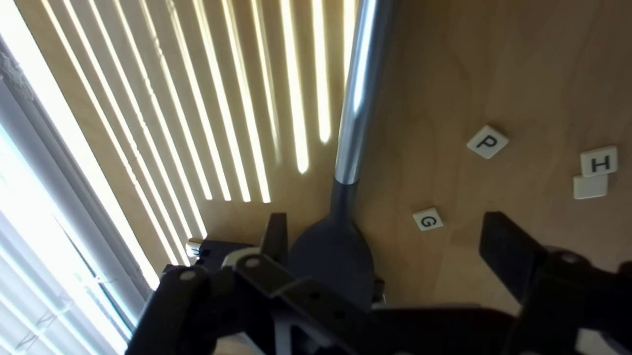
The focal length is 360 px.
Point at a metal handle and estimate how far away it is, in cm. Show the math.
Location: (358, 97)
Endpoints: (346, 86), (376, 93)
Apparent size = √((376 − 346)² + (93 − 86)²) = 31 px
Physical size ≈ 1.8 cm
Distance = focal length × physical size / apparent size = 360 × 1.8 / 31 = 20.9 cm
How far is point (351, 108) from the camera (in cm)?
21.1
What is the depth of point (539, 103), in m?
0.215
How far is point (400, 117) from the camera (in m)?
0.238
